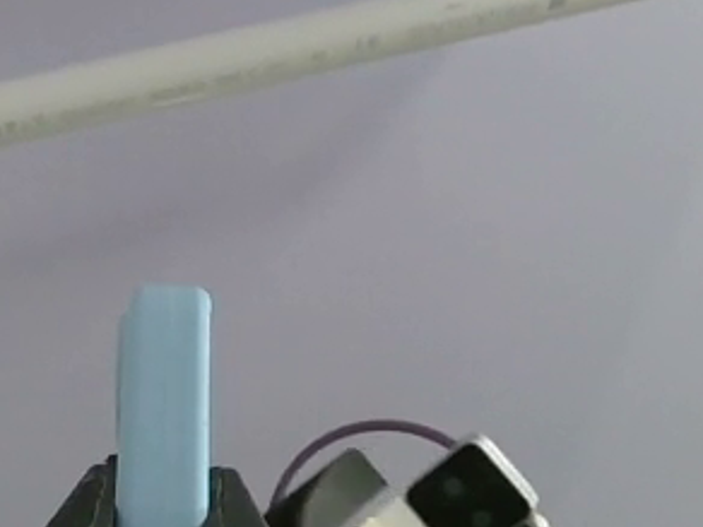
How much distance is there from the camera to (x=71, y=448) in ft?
2.519

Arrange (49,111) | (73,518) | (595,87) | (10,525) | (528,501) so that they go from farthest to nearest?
(595,87)
(10,525)
(528,501)
(49,111)
(73,518)

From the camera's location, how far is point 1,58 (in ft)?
2.465

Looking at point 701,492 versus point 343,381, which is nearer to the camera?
point 343,381

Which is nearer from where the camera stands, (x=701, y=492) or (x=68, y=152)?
(x=68, y=152)

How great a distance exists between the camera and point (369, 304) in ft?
2.703

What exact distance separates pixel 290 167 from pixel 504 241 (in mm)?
197

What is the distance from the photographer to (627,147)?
872 millimetres

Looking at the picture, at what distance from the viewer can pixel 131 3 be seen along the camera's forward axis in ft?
2.536

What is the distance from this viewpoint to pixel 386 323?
827 millimetres

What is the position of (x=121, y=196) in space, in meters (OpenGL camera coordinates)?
(-0.191, 0.056, -0.777)

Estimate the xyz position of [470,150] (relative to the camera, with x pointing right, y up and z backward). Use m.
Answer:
(0.098, 0.094, -0.842)

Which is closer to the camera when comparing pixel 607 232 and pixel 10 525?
pixel 10 525

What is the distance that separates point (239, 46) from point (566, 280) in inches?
21.53

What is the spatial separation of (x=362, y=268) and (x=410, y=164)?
0.316 ft

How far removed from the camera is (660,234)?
880mm

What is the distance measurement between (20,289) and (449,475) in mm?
479

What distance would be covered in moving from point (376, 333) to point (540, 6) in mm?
451

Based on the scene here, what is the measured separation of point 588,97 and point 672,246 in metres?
0.151

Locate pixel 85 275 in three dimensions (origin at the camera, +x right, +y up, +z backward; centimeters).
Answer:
(-22.2, -0.9, -77.0)

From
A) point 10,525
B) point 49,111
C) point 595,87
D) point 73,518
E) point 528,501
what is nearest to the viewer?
point 73,518

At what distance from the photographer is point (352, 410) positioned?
0.821 m

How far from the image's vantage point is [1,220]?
75.4cm
